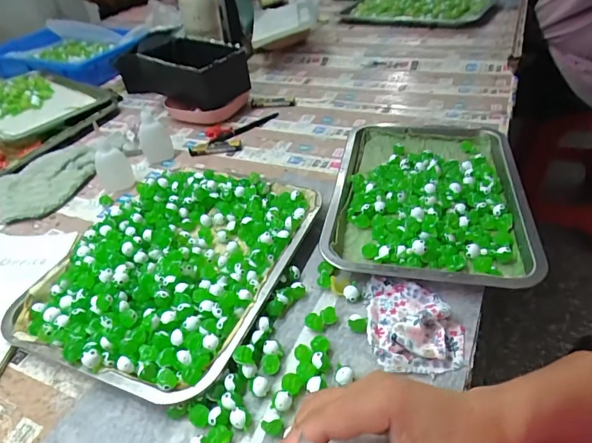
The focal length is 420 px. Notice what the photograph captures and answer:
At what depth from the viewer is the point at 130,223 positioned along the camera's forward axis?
1.594 feet

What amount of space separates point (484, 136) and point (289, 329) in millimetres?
372

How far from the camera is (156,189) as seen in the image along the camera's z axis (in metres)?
0.529

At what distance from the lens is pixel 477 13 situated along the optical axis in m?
0.804

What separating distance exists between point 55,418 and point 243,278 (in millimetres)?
195

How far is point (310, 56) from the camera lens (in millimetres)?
769

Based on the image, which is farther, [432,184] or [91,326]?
[432,184]

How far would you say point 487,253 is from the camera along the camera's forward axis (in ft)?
1.356

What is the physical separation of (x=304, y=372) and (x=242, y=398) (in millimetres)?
54

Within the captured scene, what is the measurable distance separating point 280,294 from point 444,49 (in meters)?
0.535

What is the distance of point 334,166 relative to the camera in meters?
0.570

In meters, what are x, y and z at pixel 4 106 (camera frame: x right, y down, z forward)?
(-0.532, -0.210, 0.773)

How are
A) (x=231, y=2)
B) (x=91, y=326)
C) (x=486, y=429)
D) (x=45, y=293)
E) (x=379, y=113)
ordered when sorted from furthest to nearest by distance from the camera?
(x=231, y=2), (x=379, y=113), (x=45, y=293), (x=91, y=326), (x=486, y=429)

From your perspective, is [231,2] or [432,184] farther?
[231,2]

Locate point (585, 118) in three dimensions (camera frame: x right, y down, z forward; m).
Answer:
(0.719, -0.256, 1.054)

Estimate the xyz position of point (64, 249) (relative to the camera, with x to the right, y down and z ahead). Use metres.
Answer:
(-0.268, 0.032, 0.491)

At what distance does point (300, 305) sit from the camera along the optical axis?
0.408 m

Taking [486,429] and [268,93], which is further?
[268,93]

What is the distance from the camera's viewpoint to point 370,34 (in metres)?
0.794

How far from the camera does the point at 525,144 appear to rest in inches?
46.97

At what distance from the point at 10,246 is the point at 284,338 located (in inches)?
14.28

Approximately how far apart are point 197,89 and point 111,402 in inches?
19.72

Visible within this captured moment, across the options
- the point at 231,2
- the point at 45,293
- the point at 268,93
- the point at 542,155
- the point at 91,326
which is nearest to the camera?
the point at 91,326
